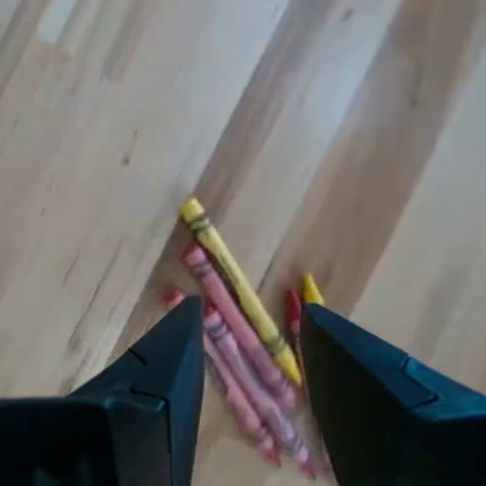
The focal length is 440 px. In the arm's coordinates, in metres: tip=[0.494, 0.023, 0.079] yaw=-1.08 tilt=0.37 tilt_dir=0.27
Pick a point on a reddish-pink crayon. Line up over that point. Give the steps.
Reddish-pink crayon: pixel (196, 261)
Spot straight below the gripper: (229, 287)
Gap right in the image ≈ -0.014 m
Gap up in the image ≈ 0.012 m
Image right, in the arm's axes = (cos(yaw), sin(yaw)) = (cos(-1.08), sin(-1.08)) = (0.471, -0.882)
Image up, in the arm's axes = (-sin(yaw), cos(yaw)) = (0.882, 0.471)
Move = gap right * image right + gap up * image up = -0.014 * (0.471, -0.882) + 0.012 * (0.882, 0.471) = (0.004, 0.018) m
Goal = tip + move = (0.494, 0.023) + (0.004, 0.018) = (0.498, 0.041) m
Length of the move = sqrt(0.004^2 + 0.018^2) = 0.018 m
Lined up to begin with (within 0.02 m)? 0.018 < 0.02, so yes
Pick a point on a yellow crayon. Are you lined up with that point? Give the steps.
Yellow crayon: pixel (193, 215)
Spot straight below the gripper: (229, 287)
Gap right in the image ≈ -0.015 m
Gap up in the image ≈ 0.031 m
Image right, in the arm's axes = (cos(yaw), sin(yaw)) = (cos(-1.08), sin(-1.08)) = (0.471, -0.882)
Image up, in the arm's axes = (-sin(yaw), cos(yaw)) = (0.882, 0.471)
Move = gap right * image right + gap up * image up = -0.015 * (0.471, -0.882) + 0.031 * (0.882, 0.471) = (0.020, 0.028) m
Goal = tip + move = (0.494, 0.023) + (0.020, 0.028) = (0.514, 0.051) m
Length of the move = sqrt(0.020^2 + 0.028^2) = 0.034 m
Lined up (within 0.02 m)? 0.034 >= 0.02, so no
